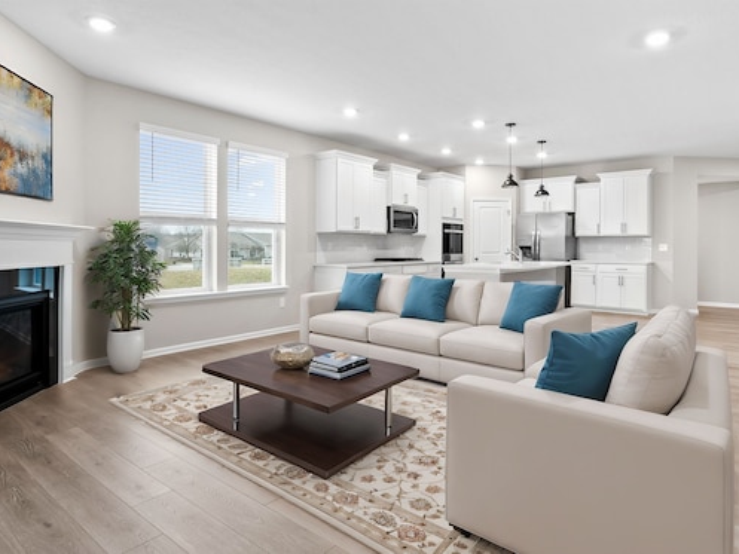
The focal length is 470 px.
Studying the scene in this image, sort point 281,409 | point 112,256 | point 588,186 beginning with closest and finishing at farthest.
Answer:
point 281,409
point 112,256
point 588,186

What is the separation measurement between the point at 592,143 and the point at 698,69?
290 cm

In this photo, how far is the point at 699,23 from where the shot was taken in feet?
10.7

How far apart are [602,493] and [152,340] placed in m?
4.33

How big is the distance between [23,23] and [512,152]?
644 cm

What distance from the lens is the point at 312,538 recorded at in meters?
1.82

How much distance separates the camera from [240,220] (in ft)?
17.9

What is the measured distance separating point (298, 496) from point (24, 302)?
2.70m

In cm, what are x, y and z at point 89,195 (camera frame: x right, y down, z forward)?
(-255, -75, 421)

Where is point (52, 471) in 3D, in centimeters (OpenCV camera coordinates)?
(-157, 96, 227)

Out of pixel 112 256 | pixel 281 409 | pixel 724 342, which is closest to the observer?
pixel 281 409

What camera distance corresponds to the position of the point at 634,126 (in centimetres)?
600

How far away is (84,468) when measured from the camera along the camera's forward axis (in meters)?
2.31

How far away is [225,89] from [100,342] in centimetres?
269

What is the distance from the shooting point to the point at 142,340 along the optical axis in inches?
163

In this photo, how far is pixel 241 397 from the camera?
132 inches

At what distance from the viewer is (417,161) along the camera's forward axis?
8338 millimetres

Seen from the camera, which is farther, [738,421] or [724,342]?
[724,342]

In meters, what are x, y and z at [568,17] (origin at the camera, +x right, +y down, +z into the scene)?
(1.30, -1.71, 3.14)

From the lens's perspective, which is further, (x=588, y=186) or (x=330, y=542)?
(x=588, y=186)

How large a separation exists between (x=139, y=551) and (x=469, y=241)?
7.67 m

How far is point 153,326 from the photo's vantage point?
4670 mm

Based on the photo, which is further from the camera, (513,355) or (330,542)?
(513,355)
